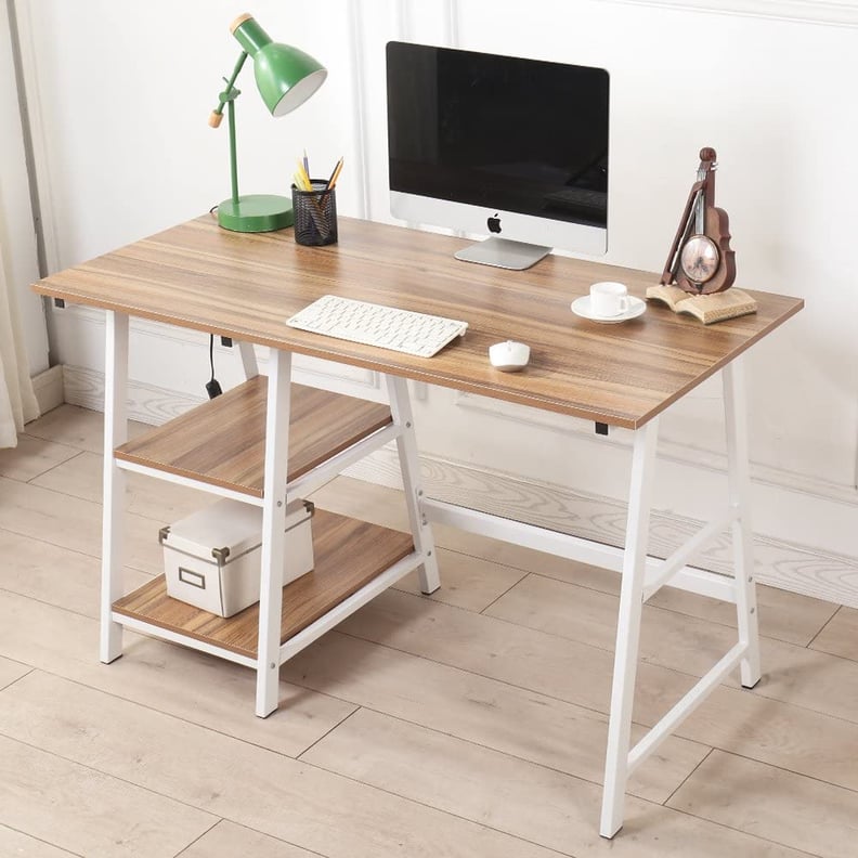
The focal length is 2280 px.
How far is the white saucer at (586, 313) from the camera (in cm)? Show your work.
Edges: (570, 308), (646, 307)
Real span ~ 12.8 cm
Apparent span = sqrt((646 - 570)**2 + (308 - 307)**2) = 76 px
Depth = focal length * real span / apparent span = 2280 * 12.8 / 76 = 384.0 cm
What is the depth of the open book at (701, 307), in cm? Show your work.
Edges: (646, 299), (757, 304)
Real span ~ 18.6 cm
Apparent span = sqrt((757 - 646)**2 + (304 - 299)**2) = 111 px
Depth = focal length * real span / apparent span = 2280 * 18.6 / 111 = 382.1 cm
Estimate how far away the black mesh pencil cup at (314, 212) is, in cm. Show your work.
Edges: (313, 179), (316, 246)
Real span ~ 13.0 cm
Apparent span = sqrt((316 - 313)**2 + (246 - 179)**2) = 67 px
Depth = focal length * real span / apparent span = 2280 * 13.0 / 67 = 442.4 cm
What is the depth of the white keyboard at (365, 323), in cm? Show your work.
Edges: (298, 312), (452, 341)
Real span ~ 26.1 cm
Apparent span = sqrt((452 - 298)**2 + (341 - 312)**2) = 157 px
Depth = focal length * real span / apparent span = 2280 * 26.1 / 157 = 379.0 cm
